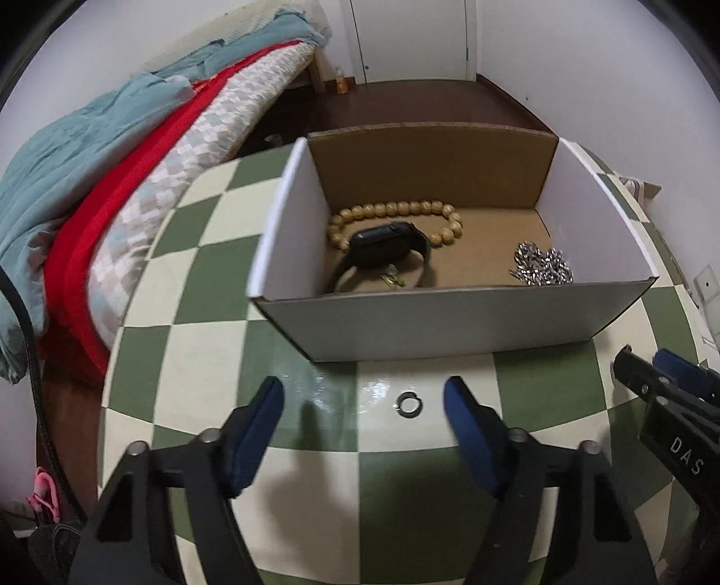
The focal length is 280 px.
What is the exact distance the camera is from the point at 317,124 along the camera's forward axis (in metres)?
1.26

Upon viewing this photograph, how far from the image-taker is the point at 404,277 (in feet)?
0.56

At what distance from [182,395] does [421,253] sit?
0.19 m

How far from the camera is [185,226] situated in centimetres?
24.7

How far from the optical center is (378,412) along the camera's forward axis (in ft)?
0.45

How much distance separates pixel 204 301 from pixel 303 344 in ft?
0.38

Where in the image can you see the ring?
[407, 402]

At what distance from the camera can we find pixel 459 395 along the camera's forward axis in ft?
0.31

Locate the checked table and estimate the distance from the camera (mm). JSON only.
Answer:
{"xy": [194, 341], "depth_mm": 175}

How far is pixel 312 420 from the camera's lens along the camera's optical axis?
5.50 inches

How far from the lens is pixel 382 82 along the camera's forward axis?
1.59 meters

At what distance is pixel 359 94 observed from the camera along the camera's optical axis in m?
1.47

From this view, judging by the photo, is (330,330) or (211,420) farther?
(211,420)

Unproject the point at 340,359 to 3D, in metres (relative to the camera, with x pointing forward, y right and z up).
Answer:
(0.149, -0.012, -0.029)

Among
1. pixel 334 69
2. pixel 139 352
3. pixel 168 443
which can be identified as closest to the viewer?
pixel 168 443

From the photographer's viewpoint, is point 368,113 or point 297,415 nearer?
point 297,415

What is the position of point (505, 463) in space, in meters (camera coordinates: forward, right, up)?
(0.062, 0.041, -0.045)

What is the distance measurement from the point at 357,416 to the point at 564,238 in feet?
0.60

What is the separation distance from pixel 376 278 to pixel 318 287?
0.04 meters
